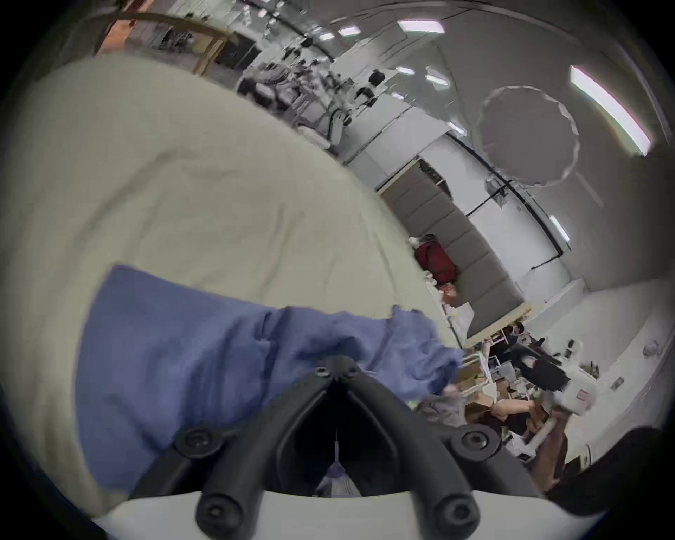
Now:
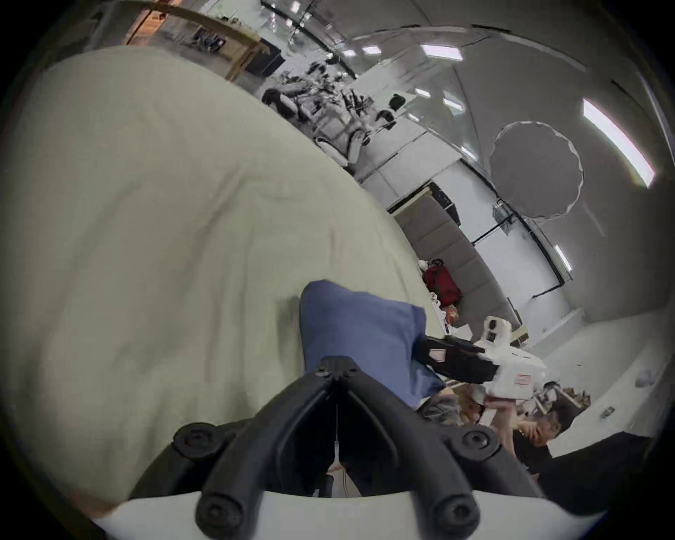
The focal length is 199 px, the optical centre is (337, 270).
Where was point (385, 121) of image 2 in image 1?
[365, 98]
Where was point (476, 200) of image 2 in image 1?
[466, 175]
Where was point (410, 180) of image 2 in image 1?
[397, 157]
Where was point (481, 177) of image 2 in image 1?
[470, 151]
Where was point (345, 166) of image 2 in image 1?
[327, 148]
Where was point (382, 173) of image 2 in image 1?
[367, 152]
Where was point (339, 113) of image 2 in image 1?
[318, 96]
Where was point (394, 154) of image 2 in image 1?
[378, 133]
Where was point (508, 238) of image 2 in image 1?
[502, 210]
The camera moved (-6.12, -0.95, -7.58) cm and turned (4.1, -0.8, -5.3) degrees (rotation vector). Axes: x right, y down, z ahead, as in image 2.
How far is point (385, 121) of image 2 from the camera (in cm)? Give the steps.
Match in image 1: (365, 98)
Lens distortion: too large to triangulate
Depth by eye ≈ 198.4 cm
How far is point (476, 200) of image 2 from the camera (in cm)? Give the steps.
Match in image 1: (466, 175)
Lens distortion: too large to triangulate
Depth by eye ≈ 576.9 cm
